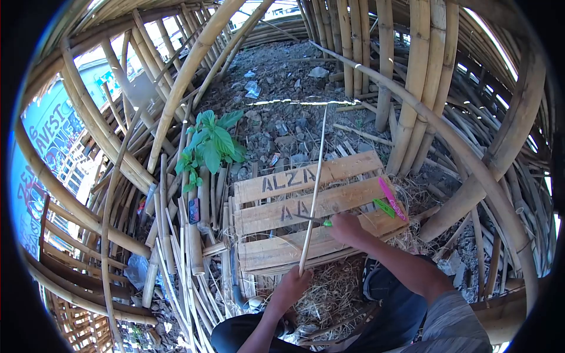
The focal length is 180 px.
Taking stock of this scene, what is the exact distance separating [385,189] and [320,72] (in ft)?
5.987

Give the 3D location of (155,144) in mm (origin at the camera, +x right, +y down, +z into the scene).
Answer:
(-803, -173, 855)

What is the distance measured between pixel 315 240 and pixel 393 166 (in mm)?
729

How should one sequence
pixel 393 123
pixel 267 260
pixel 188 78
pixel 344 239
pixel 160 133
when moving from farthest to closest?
1. pixel 393 123
2. pixel 160 133
3. pixel 188 78
4. pixel 267 260
5. pixel 344 239

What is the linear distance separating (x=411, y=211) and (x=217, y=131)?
125.1 cm

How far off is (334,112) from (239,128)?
866 mm

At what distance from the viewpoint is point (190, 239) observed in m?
0.868

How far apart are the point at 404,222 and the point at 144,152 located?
76.92 inches

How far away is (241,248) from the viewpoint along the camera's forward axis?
54.7 centimetres

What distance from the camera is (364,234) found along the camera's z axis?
1.327 ft

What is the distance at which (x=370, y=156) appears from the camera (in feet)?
2.276

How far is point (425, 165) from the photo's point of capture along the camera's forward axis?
109.4 cm

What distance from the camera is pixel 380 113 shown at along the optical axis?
1208mm

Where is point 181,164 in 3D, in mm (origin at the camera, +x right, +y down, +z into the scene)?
(-761, -65, 1113)

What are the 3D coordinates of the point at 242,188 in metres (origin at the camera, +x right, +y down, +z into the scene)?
(-0.180, 0.058, 0.680)

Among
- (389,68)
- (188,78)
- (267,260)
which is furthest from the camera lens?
(389,68)

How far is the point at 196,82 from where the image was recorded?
7.149 feet

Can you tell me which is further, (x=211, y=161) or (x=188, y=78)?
(x=211, y=161)

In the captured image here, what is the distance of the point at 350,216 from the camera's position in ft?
1.530

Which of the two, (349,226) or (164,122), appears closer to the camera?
(349,226)

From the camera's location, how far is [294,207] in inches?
24.11

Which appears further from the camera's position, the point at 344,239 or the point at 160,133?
the point at 160,133

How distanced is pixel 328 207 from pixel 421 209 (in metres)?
0.717
